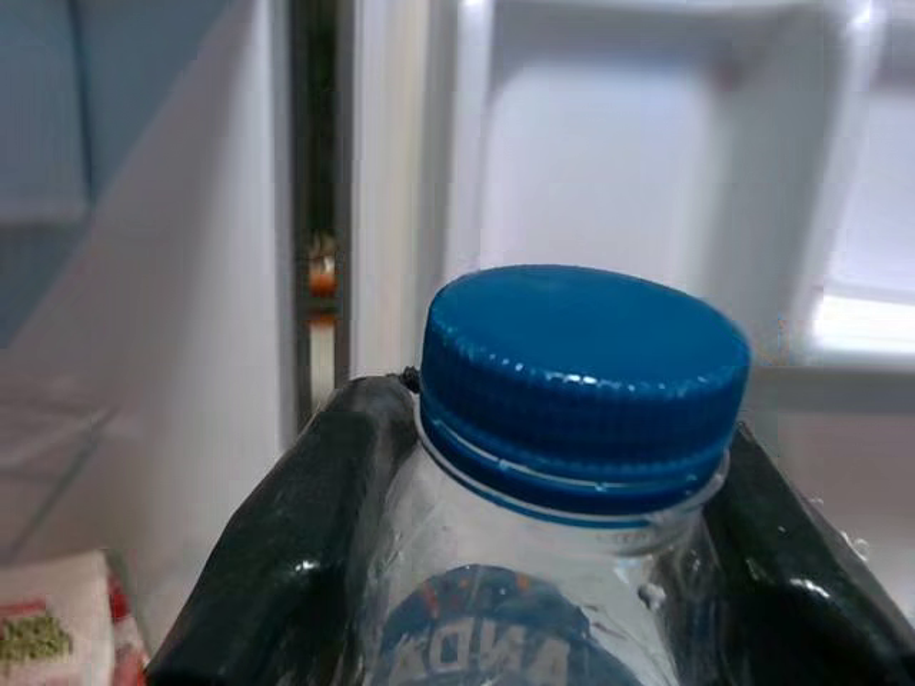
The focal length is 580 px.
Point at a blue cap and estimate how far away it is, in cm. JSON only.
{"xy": [582, 389], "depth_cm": 5.4}
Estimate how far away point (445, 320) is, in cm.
6.3
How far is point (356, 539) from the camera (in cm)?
6.3
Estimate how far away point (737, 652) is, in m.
0.063
